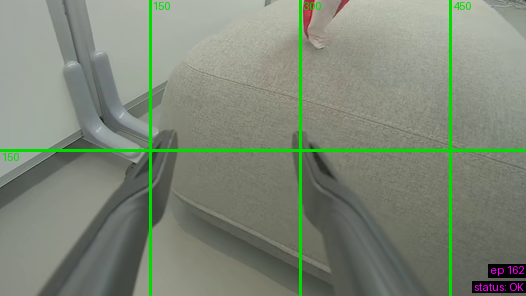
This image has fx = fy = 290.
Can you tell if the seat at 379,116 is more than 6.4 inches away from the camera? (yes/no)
Yes
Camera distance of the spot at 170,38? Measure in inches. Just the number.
30.6
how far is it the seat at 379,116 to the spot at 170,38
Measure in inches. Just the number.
26.1
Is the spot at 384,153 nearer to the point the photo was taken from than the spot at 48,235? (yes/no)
Yes
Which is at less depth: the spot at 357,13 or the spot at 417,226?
spot at 417,226
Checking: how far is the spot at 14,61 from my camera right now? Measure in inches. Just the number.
17.0
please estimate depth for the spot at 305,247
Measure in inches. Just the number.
15.9
